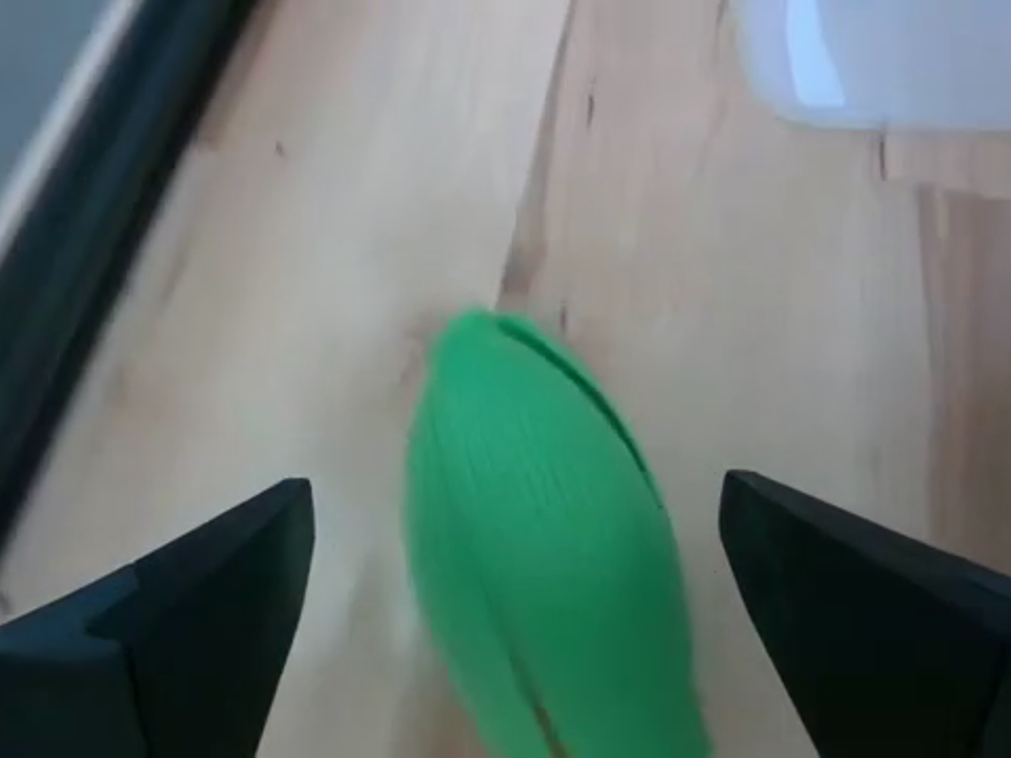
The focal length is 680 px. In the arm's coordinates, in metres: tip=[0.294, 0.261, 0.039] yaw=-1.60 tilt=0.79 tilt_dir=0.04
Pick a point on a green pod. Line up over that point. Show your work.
Green pod: pixel (554, 537)
Where the gripper would land: (514, 508)
Error right in the image: about 0.006 m
Error up in the image: about -0.004 m
Image right, in the arm's axes = (cos(yaw), sin(yaw)) = (cos(-1.60), sin(-1.60)) = (-0.029, -1.000)
Image up, in the arm's axes = (-sin(yaw), cos(yaw)) = (1.000, -0.029)
Move = error right * image right + error up * image up = 0.006 * (-0.029, -1.000) + (-0.004) * (1.000, -0.029) = (-0.004, -0.006) m
New position = tip + move = (0.294, 0.261) + (-0.004, -0.006) = (0.290, 0.255) m
Distance to move = sqrt((-0.004)^2 + (-0.006)^2) = 0.007 m
Lined up to begin with (within 0.02 m)? 0.007 < 0.02, so yes
